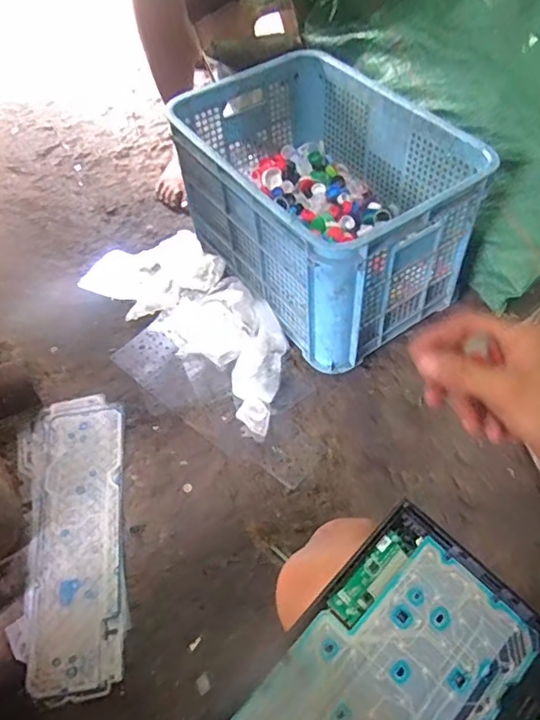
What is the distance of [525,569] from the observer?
77.4 centimetres

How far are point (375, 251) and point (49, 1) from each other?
1655 millimetres

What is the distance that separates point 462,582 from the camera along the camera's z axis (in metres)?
0.349

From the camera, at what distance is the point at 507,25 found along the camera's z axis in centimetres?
88.8

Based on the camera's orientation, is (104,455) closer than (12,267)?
Yes

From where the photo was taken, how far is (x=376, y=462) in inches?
35.44

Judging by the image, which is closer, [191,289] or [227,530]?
[227,530]

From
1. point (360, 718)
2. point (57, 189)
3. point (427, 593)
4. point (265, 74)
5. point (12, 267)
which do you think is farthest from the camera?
point (57, 189)

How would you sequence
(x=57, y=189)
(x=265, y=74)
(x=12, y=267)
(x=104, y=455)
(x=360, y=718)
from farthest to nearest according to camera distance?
(x=57, y=189)
(x=12, y=267)
(x=265, y=74)
(x=104, y=455)
(x=360, y=718)

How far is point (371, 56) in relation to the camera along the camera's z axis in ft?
3.335

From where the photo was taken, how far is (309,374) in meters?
1.001

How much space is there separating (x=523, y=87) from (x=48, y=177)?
1.057 metres

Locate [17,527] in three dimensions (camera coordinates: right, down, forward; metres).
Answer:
(-0.378, 0.251, 0.827)

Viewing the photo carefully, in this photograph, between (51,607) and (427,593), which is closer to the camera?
(427,593)

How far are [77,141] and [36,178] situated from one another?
0.163 meters

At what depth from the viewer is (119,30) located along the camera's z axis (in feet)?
5.582

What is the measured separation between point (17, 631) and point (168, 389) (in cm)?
42.9

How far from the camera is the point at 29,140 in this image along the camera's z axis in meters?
1.438

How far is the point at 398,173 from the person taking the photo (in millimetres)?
1032

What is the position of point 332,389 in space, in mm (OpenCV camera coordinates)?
(114, 54, 986)

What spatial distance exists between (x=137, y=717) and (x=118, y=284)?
0.769m

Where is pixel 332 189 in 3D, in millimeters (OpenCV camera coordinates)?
(131, -355, 1140)

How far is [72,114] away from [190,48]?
1.655 feet
